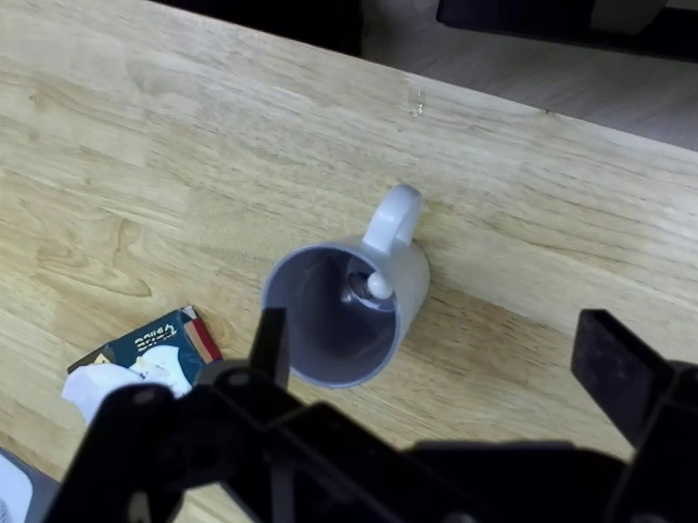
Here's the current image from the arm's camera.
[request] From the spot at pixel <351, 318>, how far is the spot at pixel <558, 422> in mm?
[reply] 169
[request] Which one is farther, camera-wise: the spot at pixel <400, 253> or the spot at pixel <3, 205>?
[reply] spot at pixel <3, 205>
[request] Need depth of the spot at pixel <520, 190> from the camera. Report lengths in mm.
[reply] 375
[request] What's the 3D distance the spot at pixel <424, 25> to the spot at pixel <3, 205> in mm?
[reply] 823
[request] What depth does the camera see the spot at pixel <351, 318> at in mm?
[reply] 410
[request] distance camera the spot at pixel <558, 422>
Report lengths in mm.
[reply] 394
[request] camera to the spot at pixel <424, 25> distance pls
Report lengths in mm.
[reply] 1053
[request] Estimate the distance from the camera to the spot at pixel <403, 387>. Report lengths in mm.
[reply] 431
